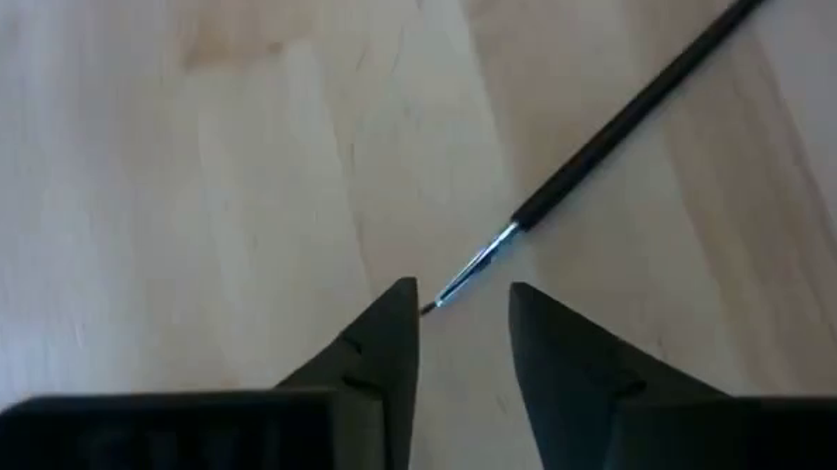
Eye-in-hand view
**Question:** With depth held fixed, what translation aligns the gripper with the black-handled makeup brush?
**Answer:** 43 mm right / 35 mm up

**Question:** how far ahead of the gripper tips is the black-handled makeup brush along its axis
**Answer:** ~33 mm

